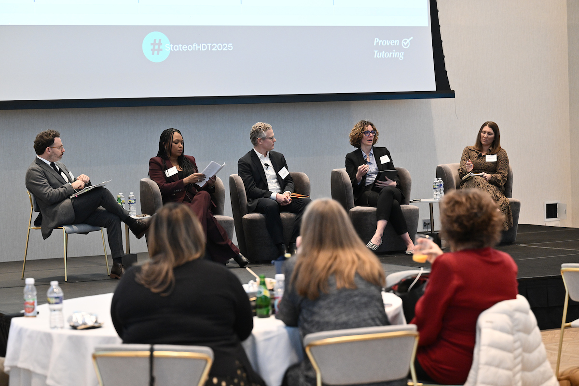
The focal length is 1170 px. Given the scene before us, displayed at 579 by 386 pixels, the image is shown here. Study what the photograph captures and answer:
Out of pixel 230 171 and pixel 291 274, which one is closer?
pixel 291 274

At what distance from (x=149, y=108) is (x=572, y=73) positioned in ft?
19.0

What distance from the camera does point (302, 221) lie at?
12.9 ft

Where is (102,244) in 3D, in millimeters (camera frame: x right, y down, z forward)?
(-1880, 520, 11703)

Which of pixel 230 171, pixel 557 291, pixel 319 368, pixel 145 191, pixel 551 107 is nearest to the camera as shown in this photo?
pixel 319 368

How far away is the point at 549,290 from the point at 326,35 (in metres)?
5.25

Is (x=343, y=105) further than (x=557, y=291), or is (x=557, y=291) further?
(x=343, y=105)

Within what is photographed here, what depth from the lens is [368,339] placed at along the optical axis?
3404 mm

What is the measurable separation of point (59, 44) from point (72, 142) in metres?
1.17

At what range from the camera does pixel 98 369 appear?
3.45 metres

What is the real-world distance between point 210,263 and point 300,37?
27.4 ft

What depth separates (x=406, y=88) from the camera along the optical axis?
12594mm

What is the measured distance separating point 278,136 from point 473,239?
879 centimetres

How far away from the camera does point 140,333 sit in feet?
12.0

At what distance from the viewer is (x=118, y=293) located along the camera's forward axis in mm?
3777

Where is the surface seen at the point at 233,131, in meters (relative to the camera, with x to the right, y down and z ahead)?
(-0.59, -0.65, 12.35)

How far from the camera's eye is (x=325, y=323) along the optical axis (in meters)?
3.68

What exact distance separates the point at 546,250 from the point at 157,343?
675cm

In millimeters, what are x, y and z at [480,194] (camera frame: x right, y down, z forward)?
(653, 6, 3994)

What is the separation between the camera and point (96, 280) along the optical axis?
8.64 metres

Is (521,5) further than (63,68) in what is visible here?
Yes

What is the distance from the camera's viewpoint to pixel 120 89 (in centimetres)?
1098

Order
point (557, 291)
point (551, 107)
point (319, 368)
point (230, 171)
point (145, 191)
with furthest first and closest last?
1. point (551, 107)
2. point (230, 171)
3. point (145, 191)
4. point (557, 291)
5. point (319, 368)
